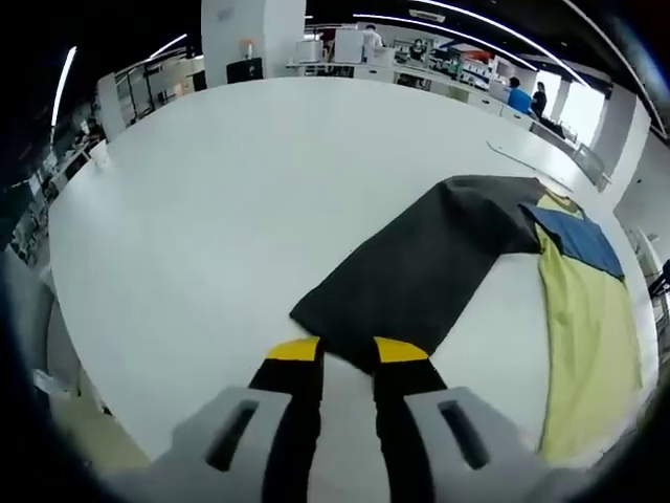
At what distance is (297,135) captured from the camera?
0.317m

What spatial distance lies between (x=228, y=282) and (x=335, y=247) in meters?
0.088

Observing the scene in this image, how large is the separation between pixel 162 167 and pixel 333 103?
0.413m

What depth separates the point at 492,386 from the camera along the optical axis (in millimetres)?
103

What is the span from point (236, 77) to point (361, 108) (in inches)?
83.63

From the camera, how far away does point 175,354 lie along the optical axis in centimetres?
10.8

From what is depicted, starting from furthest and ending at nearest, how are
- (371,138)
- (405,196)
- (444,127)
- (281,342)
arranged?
(444,127) > (371,138) > (405,196) > (281,342)

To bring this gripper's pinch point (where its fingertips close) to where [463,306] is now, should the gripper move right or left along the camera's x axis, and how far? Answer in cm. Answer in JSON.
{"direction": "right", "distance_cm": 8.9}

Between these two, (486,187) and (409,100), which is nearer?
(486,187)

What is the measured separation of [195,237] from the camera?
176 millimetres

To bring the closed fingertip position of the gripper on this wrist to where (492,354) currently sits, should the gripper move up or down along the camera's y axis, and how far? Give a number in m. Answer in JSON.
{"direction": "down", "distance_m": 0.025}

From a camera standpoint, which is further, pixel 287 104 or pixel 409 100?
pixel 409 100

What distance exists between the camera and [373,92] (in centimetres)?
58.2

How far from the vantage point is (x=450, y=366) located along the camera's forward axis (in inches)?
4.55

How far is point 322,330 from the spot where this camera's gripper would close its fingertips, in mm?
11

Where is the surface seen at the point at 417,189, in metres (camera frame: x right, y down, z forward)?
(0.080, -0.066, 0.231)

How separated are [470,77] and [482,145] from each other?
5401mm

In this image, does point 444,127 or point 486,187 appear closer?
point 486,187

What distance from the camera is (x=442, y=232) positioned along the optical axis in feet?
0.592

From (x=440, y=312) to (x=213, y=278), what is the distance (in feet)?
0.560

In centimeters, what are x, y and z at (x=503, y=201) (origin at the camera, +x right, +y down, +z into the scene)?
(20.0, -5.9, 22.4)

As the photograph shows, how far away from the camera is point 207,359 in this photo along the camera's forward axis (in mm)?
111

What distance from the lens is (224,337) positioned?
0.122 meters

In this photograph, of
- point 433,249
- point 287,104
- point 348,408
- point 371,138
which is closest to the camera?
point 348,408

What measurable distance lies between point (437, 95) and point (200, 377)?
3.458 feet

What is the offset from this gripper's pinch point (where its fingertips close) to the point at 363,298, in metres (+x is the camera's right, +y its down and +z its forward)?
(0.015, -0.018, 0.018)

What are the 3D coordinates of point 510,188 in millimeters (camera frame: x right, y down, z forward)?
(250, -91, 257)
